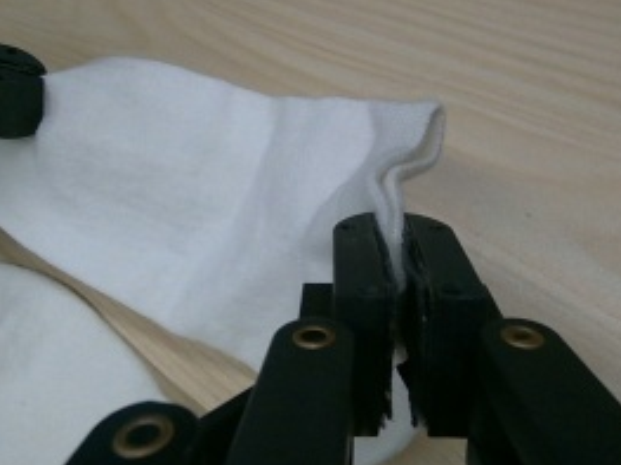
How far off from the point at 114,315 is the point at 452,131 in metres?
0.129

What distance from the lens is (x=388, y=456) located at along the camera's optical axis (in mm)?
125

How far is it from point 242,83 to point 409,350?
154mm

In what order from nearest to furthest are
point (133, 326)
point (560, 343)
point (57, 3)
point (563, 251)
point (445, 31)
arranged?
point (560, 343), point (563, 251), point (133, 326), point (445, 31), point (57, 3)

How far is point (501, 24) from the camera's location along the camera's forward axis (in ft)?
0.618

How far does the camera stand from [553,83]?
17.0 cm

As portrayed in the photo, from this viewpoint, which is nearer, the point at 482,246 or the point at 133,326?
the point at 482,246

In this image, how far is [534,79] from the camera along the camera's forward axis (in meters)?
0.173

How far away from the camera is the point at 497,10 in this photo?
0.192 meters

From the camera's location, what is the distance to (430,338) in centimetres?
7.6

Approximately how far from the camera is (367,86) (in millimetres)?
192

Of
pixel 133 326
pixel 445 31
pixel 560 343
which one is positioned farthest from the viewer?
pixel 445 31

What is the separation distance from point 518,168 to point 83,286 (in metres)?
0.151

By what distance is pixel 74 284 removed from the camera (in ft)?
0.606

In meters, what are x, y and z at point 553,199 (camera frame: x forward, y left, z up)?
(0.151, -0.074, 0.010)

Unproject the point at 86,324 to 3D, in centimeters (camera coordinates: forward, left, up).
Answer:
(17.2, 7.3, -3.0)

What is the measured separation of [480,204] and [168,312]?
10.1cm

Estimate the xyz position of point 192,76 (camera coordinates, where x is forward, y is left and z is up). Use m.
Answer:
(0.180, 0.041, 0.054)

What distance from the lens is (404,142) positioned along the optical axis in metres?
0.128

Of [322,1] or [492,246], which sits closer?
[492,246]

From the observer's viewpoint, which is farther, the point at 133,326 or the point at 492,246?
the point at 133,326

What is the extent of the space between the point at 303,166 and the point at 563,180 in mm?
80

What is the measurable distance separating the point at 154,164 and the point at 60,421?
83mm
